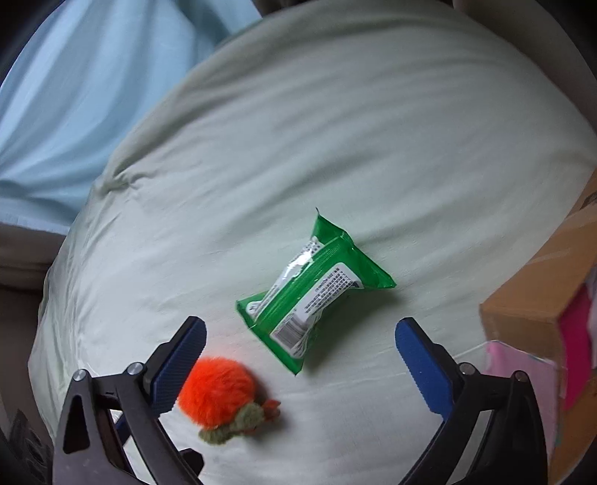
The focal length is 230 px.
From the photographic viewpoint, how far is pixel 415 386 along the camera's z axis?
13.0cm

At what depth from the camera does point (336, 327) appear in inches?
6.19

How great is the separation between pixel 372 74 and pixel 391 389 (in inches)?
11.50

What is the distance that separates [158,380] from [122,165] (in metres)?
0.398

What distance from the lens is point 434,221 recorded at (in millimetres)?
145

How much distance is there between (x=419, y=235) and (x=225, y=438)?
0.215 m

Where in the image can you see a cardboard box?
(540, 298)

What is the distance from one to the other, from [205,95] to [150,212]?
18.1 cm

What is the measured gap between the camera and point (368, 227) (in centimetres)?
16.1

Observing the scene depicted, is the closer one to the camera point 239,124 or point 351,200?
point 351,200

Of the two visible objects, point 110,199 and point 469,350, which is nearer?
point 469,350

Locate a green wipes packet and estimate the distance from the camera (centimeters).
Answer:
[317, 283], 13.1 centimeters

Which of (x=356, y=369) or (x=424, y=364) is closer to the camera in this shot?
(x=424, y=364)

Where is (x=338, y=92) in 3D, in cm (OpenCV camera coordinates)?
(4.0, -16.4, 18.9)

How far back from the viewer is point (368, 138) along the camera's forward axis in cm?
17.1

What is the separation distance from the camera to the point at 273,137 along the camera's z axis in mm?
204

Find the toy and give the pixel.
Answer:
[220, 395]

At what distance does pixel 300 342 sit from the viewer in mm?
138

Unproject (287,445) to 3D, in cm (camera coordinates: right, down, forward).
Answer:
(-1.0, 16.8, 15.0)

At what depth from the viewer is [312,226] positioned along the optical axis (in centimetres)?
17.5
